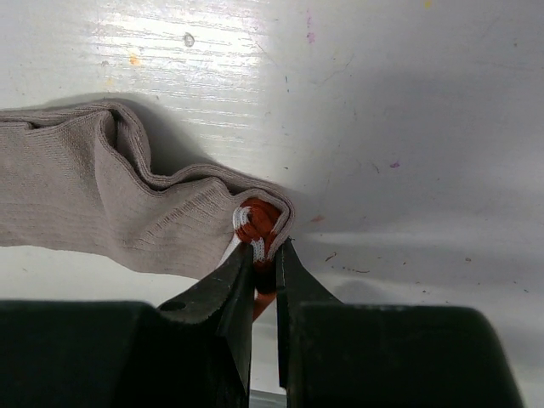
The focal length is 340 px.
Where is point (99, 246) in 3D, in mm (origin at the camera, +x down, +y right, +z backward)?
(23, -96, -177)

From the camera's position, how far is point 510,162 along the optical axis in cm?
11.6

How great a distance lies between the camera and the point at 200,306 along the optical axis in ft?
0.24

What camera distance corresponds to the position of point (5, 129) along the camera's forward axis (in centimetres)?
13.0

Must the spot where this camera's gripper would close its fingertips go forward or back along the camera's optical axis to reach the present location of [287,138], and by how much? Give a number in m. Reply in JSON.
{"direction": "back", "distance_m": 0.028}

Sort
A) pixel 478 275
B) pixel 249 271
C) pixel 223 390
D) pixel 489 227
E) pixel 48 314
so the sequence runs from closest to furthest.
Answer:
1. pixel 48 314
2. pixel 223 390
3. pixel 249 271
4. pixel 489 227
5. pixel 478 275

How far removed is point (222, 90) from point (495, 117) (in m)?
0.09

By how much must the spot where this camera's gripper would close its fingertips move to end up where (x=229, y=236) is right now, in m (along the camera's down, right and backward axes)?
(-0.002, -0.019, -0.012)

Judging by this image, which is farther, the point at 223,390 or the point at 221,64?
the point at 221,64

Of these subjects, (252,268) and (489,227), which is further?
(489,227)

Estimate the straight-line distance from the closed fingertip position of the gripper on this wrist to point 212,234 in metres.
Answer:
0.03

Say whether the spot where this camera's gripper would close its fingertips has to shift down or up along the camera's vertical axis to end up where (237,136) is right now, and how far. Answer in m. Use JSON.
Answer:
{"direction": "up", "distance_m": 0.043}

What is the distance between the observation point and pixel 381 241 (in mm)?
153

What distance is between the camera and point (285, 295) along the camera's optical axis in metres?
0.08

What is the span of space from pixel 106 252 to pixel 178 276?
0.140ft

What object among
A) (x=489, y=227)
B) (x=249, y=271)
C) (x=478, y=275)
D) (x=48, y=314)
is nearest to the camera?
(x=48, y=314)

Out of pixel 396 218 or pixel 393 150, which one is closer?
pixel 393 150

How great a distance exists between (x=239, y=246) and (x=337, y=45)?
7.7 cm

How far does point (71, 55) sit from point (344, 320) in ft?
0.40

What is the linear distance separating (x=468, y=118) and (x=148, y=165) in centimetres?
11.6

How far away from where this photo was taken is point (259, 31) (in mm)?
97

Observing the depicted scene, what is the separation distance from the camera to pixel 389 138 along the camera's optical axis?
0.378 ft

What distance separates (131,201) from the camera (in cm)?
14.1

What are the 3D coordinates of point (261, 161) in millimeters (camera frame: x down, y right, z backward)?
(-16, -7, -130)

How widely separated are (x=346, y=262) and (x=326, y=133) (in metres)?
0.07

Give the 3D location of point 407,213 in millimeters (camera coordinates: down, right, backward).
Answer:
(5, 53, -138)

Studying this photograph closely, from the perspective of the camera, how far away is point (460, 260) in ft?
0.51
